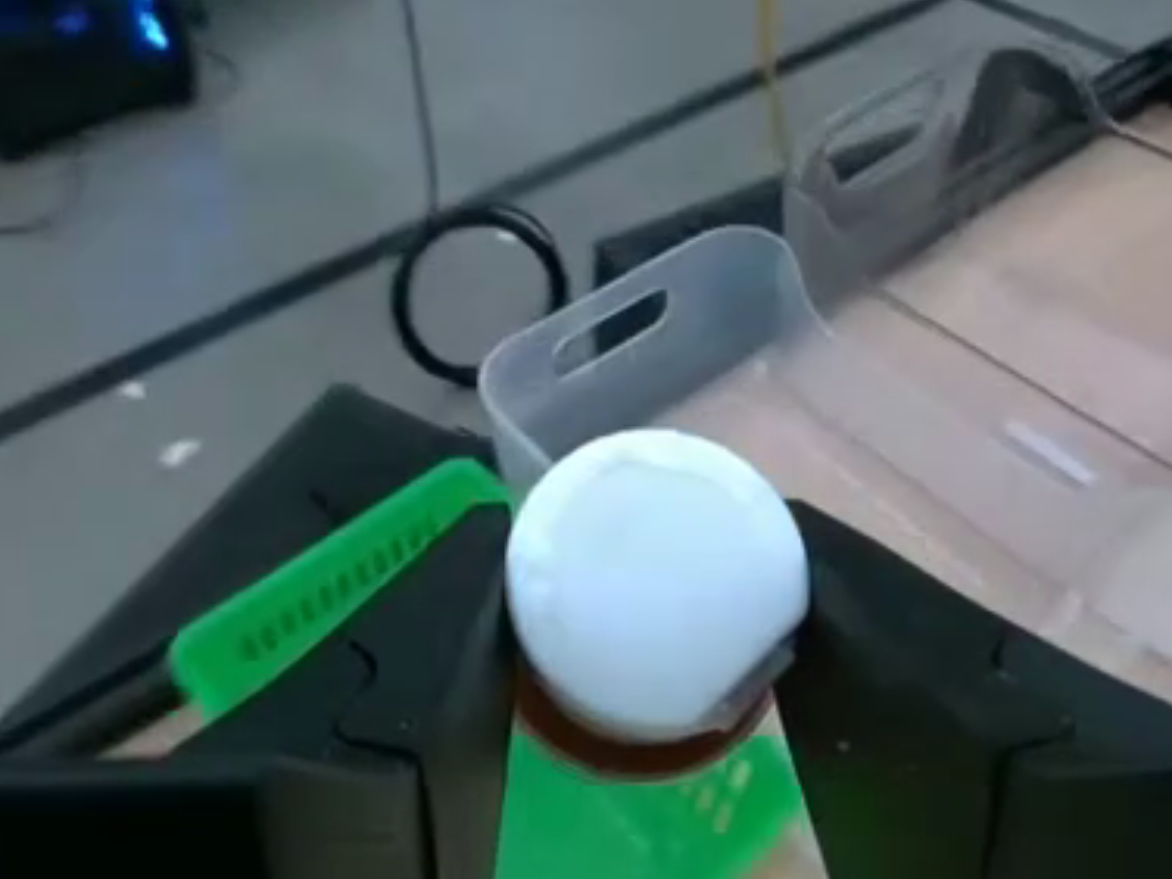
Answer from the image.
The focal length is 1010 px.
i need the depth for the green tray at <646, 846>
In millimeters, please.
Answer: 302 mm.
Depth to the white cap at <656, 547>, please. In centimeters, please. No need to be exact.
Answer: The depth is 9 cm.
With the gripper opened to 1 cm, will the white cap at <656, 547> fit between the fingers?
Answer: Nope
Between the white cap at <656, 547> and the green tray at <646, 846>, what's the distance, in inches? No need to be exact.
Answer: Best guess: 10 in.
